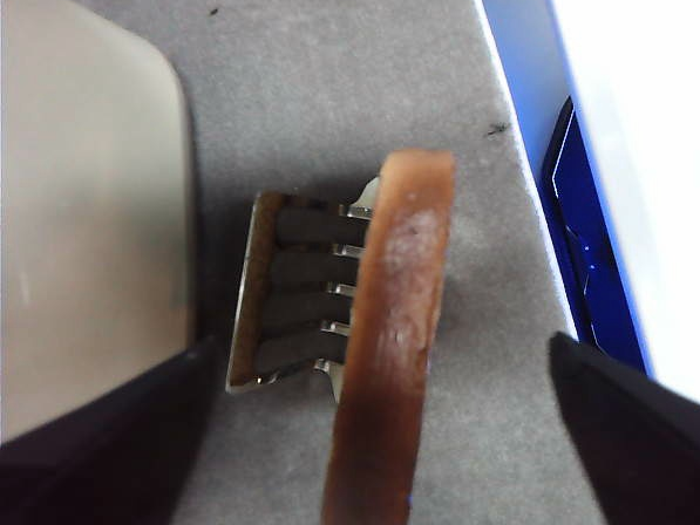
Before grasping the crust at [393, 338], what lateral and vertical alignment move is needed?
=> 0.1 centimetres right, then 1.7 centimetres up
